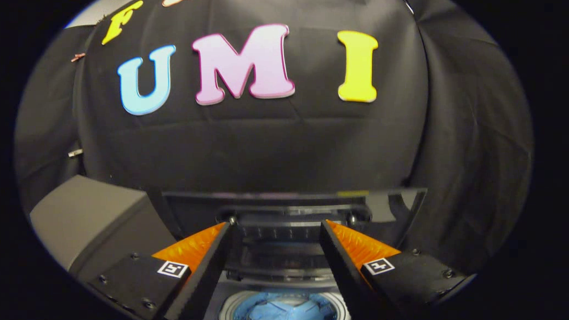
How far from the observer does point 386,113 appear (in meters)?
0.65

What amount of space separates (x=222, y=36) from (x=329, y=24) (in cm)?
41.1

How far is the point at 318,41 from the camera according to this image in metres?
0.52

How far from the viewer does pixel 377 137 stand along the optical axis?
0.69 meters

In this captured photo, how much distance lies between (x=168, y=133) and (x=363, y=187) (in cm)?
92.9

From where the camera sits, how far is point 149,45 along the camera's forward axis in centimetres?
45.5

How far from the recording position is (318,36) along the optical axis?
509mm

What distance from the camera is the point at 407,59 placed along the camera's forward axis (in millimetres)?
528

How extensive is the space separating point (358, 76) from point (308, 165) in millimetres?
457

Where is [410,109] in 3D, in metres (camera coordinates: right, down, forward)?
(0.574, -0.255, 0.634)

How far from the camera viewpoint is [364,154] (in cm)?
72.2

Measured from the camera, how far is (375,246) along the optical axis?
0.10m

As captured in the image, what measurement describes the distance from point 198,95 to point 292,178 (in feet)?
1.80

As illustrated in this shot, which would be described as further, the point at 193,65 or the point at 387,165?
the point at 387,165

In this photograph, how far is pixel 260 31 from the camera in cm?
48.9

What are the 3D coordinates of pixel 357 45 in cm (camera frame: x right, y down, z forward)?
(29.0, -50.0, 51.4)

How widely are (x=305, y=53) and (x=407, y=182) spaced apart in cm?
84.7

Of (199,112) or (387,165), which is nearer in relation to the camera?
(199,112)

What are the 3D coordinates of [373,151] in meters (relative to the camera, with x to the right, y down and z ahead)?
(0.389, -0.040, 0.716)

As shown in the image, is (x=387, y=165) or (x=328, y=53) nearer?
(x=328, y=53)

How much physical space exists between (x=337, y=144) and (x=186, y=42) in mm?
788
